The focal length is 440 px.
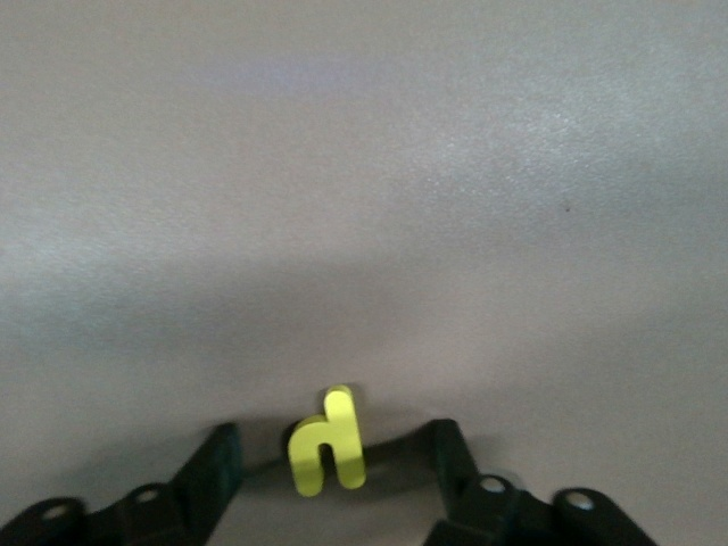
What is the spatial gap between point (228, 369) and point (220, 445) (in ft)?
0.080

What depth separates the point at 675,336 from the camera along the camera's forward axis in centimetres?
14.9

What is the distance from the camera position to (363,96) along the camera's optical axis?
14.0 centimetres

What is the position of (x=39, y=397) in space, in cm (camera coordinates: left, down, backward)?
(11.2, 4.2, -14.9)

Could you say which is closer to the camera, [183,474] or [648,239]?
[183,474]

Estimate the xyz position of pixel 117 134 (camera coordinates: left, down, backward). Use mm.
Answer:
(80, -45, -141)

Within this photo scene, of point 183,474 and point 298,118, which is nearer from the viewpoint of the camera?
point 183,474

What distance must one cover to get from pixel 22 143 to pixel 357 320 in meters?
0.123

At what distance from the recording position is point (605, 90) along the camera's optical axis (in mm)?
141

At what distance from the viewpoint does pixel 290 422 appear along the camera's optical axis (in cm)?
15.1

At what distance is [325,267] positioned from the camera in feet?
0.477

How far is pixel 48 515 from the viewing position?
9.8 centimetres

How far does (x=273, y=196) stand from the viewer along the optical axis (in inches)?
5.64

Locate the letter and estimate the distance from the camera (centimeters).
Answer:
[347,437], 14.2 centimeters

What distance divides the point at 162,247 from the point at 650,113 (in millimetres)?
166

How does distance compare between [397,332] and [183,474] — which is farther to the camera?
[397,332]

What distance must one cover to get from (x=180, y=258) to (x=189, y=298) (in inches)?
0.53

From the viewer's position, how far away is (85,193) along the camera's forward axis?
0.143 m
